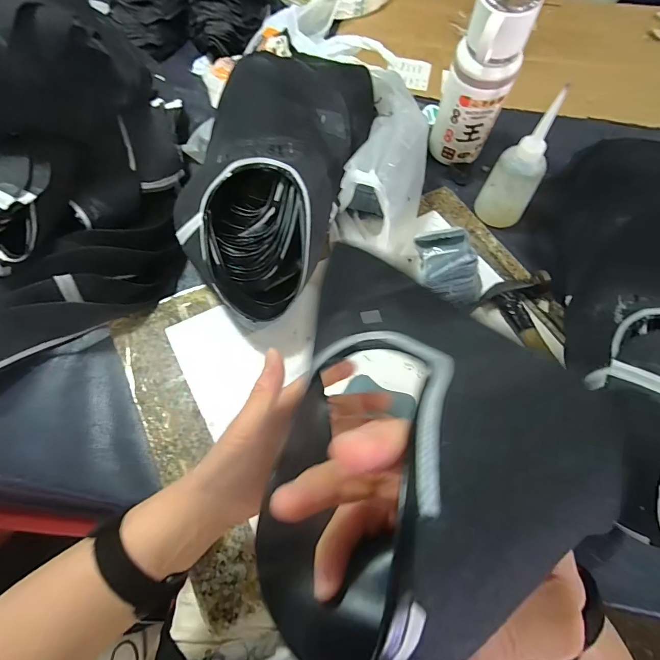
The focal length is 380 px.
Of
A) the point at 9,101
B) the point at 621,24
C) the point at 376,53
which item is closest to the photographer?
the point at 9,101

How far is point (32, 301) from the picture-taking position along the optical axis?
0.386 meters

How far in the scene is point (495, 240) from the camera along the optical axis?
50.8 cm

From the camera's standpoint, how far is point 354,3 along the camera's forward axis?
29.79 inches

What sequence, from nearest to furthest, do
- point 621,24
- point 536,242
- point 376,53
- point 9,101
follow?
point 9,101 → point 536,242 → point 376,53 → point 621,24

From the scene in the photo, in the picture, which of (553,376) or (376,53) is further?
(376,53)

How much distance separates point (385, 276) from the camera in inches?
9.39

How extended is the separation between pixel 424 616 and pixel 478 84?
0.547 meters

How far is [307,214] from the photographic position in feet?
1.362

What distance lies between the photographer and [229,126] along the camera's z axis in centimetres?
43.7

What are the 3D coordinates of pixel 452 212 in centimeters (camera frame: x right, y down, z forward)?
(17.2, -16.5, 52.8)

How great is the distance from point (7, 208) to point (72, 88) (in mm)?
151

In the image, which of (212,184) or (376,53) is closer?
(212,184)

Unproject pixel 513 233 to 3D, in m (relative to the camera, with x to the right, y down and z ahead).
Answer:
(0.261, -0.137, 0.532)

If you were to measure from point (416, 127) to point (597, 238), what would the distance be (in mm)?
261

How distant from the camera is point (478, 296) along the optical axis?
443 mm

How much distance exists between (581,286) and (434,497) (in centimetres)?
42.5

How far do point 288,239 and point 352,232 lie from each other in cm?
11.6

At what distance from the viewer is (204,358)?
41.7 cm

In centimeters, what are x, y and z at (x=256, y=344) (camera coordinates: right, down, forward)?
(-8.4, 1.6, 42.9)

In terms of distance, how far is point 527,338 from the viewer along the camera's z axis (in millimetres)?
436

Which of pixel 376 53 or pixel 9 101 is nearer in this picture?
pixel 9 101
